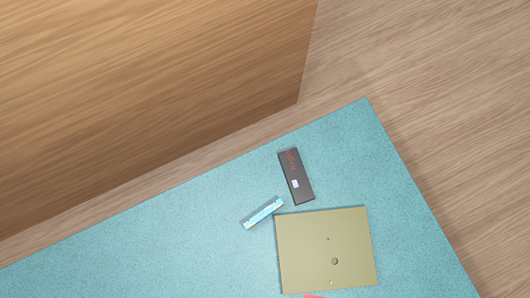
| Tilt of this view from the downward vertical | 13° |
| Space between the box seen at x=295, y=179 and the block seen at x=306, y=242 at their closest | 0.018 meters |
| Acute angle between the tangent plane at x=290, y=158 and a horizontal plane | 0° |
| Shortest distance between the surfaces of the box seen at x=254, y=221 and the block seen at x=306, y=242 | 0.008 meters |
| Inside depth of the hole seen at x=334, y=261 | 0.018 meters |
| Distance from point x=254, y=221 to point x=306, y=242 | 0.113 meters |
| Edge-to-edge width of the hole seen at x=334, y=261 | 0.014 meters |
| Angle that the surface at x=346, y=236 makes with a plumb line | 90° |
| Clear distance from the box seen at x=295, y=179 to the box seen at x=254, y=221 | 0.023 meters |
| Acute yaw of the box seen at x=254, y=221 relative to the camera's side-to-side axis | 35° |
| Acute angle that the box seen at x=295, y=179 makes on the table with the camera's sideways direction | 71° |
